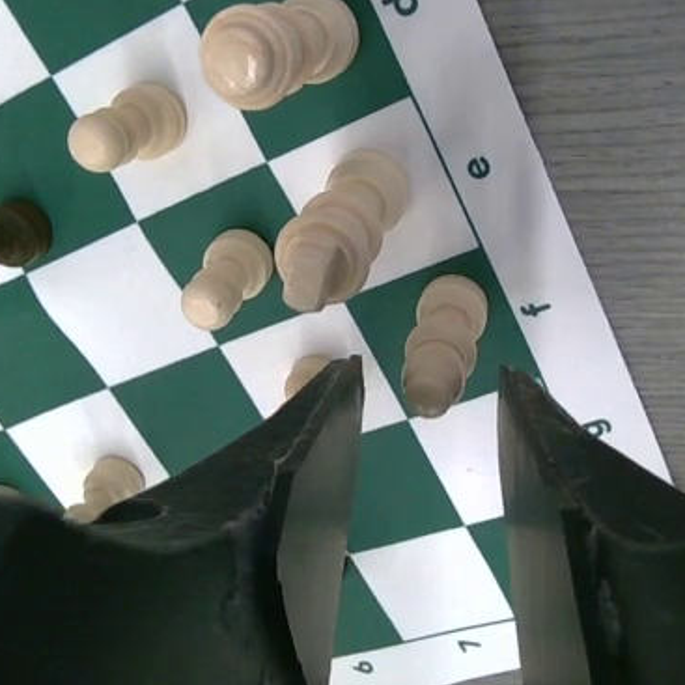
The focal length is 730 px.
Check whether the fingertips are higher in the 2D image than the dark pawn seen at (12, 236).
no
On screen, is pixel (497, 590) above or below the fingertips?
below
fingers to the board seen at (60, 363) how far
around 11.0 cm
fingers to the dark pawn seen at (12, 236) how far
around 10.3 cm
